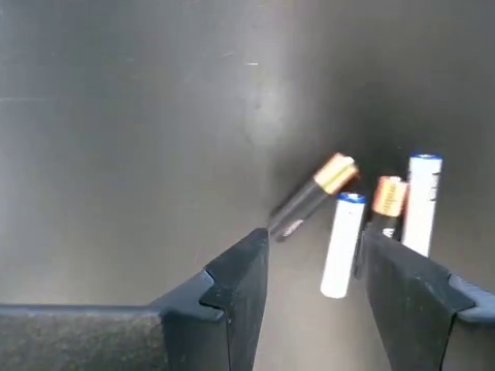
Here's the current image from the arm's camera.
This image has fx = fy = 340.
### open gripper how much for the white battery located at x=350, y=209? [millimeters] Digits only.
10

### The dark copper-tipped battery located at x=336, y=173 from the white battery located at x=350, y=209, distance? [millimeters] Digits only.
15

